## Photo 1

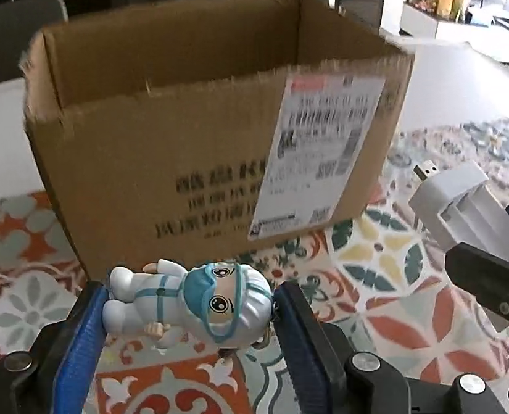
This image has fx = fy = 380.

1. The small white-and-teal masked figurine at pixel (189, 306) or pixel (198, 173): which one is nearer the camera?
small white-and-teal masked figurine at pixel (189, 306)
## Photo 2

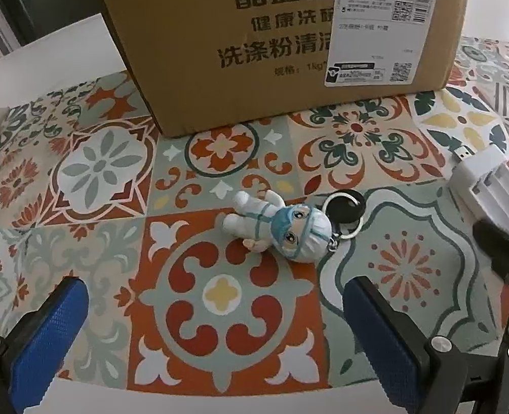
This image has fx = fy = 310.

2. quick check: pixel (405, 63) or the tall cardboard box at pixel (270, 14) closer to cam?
tall cardboard box at pixel (270, 14)
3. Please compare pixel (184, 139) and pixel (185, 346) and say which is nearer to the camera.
pixel (185, 346)
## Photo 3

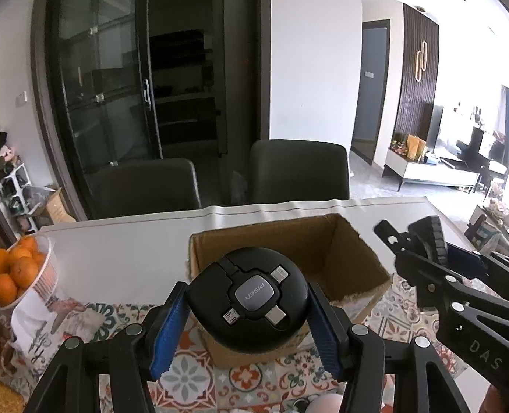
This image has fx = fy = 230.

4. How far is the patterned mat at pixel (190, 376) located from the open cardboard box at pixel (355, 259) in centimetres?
30.8
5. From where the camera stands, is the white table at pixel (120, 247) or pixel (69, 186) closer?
white table at pixel (120, 247)
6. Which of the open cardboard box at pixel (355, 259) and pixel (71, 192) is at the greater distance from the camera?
pixel (71, 192)
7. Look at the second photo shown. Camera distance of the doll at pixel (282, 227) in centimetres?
13.7
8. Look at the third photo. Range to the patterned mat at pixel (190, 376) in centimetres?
25.7
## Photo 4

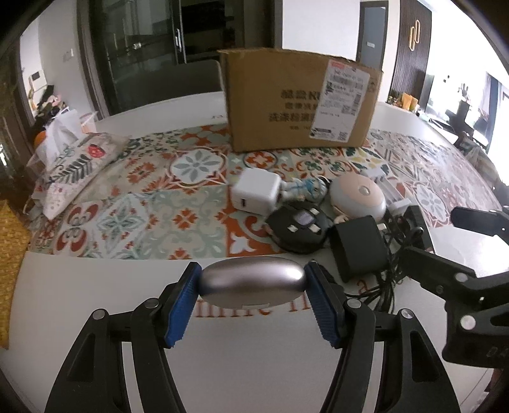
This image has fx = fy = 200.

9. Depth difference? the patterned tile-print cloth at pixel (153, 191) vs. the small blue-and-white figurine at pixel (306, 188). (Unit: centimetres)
3.7
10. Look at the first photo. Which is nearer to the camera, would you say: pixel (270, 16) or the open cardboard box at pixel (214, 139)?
open cardboard box at pixel (214, 139)
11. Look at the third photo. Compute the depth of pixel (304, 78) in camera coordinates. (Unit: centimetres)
119.2
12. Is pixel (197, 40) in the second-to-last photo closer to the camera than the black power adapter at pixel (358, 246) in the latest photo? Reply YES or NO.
NO.
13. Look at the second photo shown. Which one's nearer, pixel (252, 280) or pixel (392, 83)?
pixel (252, 280)
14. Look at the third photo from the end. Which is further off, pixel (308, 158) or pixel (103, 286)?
pixel (308, 158)
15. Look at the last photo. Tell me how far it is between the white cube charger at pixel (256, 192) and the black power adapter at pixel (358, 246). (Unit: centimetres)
10.7
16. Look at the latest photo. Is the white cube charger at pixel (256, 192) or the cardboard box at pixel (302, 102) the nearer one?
white cube charger
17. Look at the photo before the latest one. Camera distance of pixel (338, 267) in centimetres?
35.7
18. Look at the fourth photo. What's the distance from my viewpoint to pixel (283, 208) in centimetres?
17.9
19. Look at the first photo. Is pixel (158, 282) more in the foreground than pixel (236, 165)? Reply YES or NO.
YES.
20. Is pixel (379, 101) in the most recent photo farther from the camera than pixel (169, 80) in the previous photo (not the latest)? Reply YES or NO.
NO.
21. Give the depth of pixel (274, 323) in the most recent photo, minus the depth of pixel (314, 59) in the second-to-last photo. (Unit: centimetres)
-98.8
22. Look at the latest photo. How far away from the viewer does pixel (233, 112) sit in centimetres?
22.4
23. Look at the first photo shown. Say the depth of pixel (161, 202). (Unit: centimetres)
21.5
